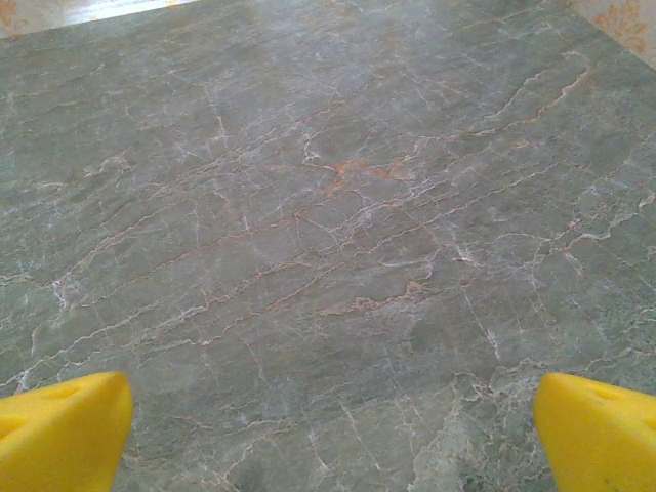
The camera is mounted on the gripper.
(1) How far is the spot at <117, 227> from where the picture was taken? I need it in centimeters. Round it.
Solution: The depth of the spot at <117, 227> is 21 centimeters.
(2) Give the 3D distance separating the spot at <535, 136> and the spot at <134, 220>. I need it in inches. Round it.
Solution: From the spot at <535, 136> to the spot at <134, 220> it is 9 inches.
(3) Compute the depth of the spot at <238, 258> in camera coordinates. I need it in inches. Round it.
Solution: The camera is separated from the spot at <238, 258> by 7 inches.
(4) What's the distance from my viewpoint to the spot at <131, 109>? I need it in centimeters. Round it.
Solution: The z-distance from the camera to the spot at <131, 109> is 27 centimeters.
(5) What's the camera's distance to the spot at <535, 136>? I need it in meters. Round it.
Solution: The range from the camera to the spot at <535, 136> is 0.22 meters.
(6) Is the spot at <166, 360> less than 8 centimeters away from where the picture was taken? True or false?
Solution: false
